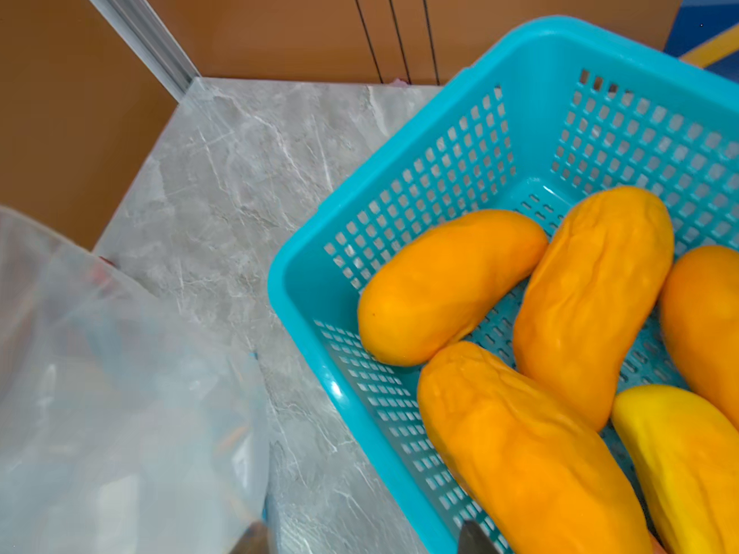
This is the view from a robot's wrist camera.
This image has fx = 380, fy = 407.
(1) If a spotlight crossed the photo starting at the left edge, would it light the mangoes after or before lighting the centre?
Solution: After.
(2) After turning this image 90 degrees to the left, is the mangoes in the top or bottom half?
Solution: Top.
